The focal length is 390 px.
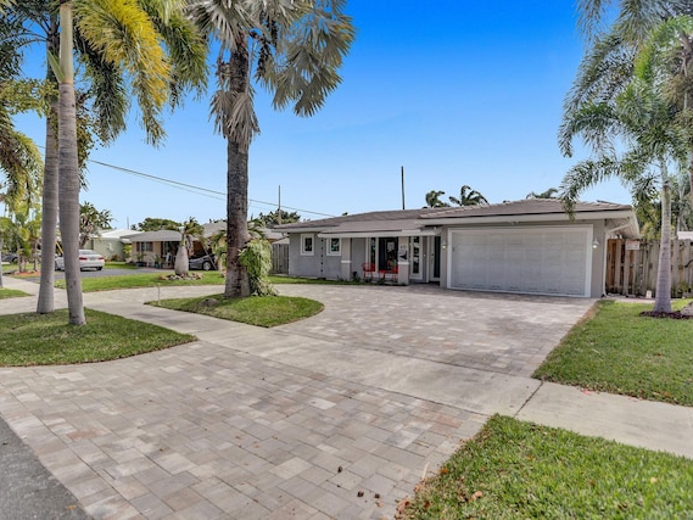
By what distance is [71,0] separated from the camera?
7278 mm

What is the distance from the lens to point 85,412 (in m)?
4.04

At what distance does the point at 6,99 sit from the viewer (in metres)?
8.44

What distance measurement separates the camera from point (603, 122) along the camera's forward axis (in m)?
9.96

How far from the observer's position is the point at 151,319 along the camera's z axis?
9274 mm

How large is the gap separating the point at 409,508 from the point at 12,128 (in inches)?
513

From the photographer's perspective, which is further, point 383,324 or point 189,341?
point 383,324

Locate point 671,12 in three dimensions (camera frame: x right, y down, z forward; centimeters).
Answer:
(801, -610, 980)

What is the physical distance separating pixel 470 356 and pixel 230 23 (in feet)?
28.6

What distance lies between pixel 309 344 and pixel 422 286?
1023cm

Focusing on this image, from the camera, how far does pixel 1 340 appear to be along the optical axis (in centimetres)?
678

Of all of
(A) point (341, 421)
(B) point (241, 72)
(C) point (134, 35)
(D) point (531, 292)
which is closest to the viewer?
(A) point (341, 421)

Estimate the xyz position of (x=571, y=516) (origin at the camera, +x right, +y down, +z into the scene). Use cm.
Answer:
(138, 158, 242)

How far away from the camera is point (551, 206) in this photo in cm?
1456

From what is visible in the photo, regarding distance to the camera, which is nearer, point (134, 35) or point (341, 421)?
point (341, 421)

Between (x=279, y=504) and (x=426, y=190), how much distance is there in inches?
1319

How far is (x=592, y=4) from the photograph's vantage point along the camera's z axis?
9405 mm

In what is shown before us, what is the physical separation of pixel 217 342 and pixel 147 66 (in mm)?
5361

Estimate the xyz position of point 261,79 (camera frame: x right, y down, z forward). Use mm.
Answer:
(-2730, -5759, 12345)

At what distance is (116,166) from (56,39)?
1849 cm

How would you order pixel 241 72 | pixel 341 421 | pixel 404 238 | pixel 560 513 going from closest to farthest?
pixel 560 513
pixel 341 421
pixel 241 72
pixel 404 238

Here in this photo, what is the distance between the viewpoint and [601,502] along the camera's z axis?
2.56 meters
